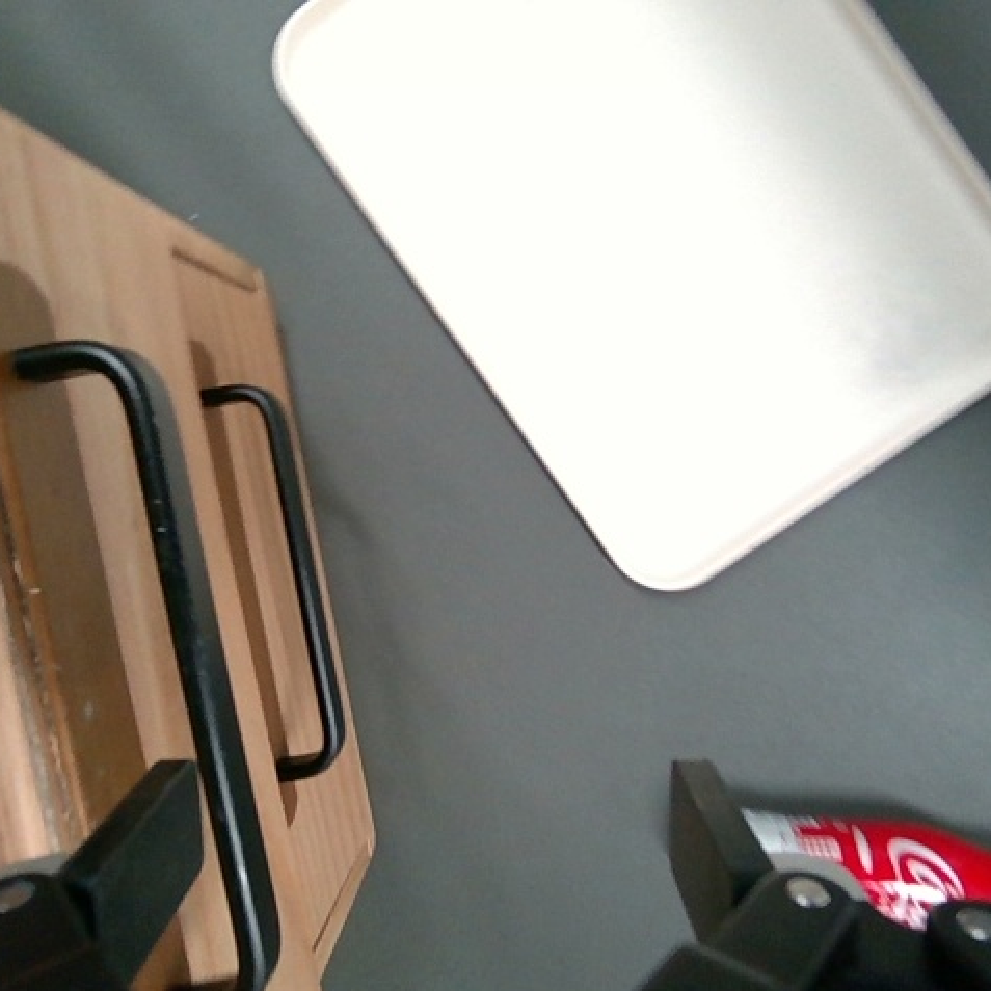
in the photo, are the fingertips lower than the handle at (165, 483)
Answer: yes
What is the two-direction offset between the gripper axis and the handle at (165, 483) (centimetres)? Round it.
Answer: 7 left / 5 up
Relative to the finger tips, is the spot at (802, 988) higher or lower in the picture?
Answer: lower
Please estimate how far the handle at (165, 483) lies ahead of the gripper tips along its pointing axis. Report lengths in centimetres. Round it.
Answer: 6
